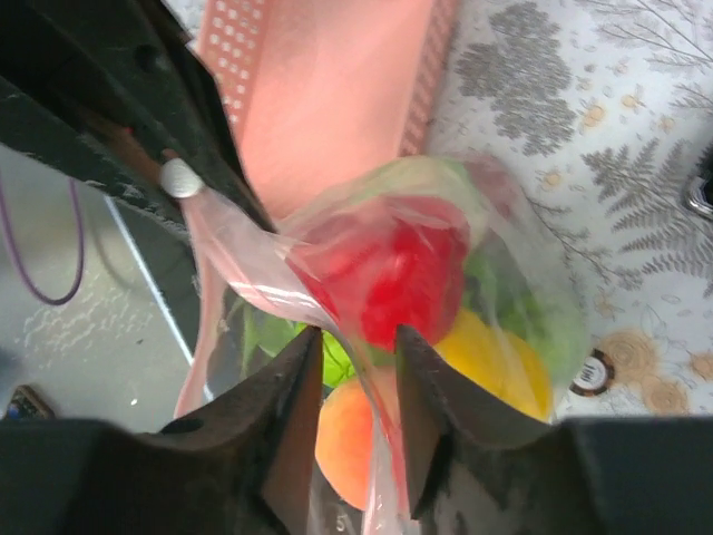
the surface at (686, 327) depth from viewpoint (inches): 14.2
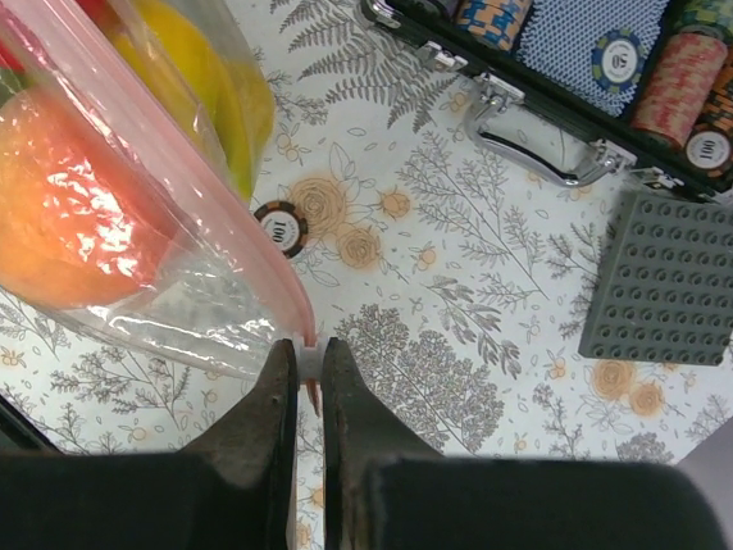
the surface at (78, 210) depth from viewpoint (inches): 5.8
